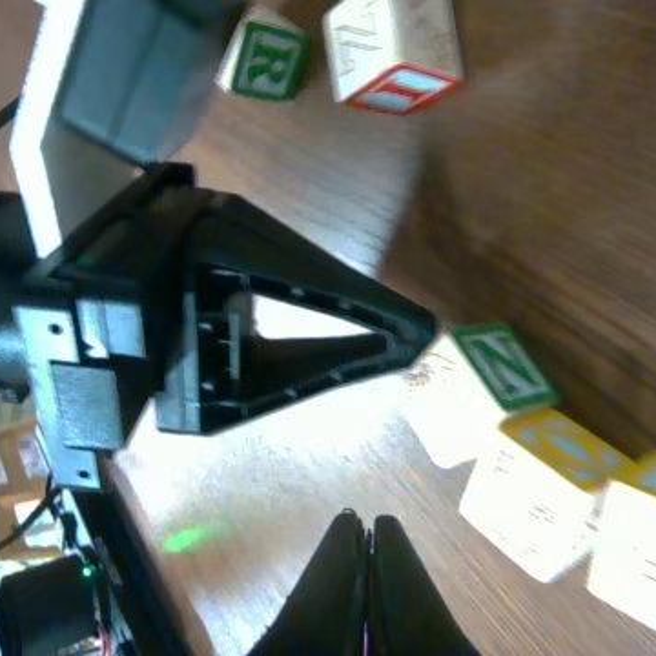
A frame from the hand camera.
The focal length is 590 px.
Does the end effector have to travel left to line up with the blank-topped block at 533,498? No.
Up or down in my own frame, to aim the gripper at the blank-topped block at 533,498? Down.
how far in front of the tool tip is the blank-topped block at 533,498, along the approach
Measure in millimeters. Roughly 48 millimeters.
